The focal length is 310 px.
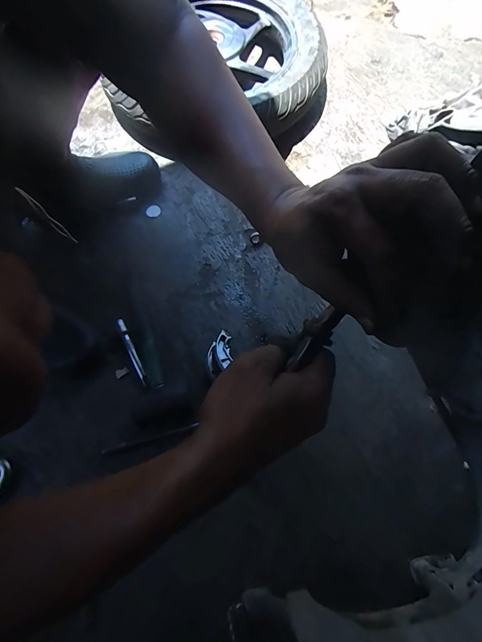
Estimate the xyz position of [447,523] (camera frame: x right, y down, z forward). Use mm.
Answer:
(306, 301, 461)

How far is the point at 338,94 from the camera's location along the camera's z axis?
73.5 centimetres

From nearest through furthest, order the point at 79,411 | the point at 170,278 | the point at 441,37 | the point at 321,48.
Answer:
the point at 79,411 → the point at 170,278 → the point at 321,48 → the point at 441,37

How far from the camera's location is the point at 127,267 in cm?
59.5

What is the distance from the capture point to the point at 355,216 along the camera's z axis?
0.189 meters

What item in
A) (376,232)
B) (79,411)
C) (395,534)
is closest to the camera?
(376,232)

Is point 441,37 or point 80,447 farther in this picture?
point 441,37

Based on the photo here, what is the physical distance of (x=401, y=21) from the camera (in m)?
0.845

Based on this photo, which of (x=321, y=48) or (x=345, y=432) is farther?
(x=321, y=48)

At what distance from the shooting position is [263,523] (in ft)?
1.480

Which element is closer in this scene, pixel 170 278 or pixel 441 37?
pixel 170 278

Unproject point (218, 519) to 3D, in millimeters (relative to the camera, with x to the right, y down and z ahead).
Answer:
(-32, 287, 450)

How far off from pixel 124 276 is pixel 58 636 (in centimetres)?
53.1

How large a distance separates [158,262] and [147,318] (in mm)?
121

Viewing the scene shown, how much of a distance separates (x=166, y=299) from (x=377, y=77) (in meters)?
0.770

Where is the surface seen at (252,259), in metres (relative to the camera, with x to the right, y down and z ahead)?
(0.022, -0.120, 0.600)

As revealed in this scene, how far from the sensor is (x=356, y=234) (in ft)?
0.629

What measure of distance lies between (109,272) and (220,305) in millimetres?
219

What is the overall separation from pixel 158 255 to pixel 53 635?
1.914 ft

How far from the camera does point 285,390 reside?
7.99 inches

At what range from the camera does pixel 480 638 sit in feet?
0.732

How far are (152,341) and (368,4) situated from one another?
42.70 inches

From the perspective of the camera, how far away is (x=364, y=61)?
0.786m
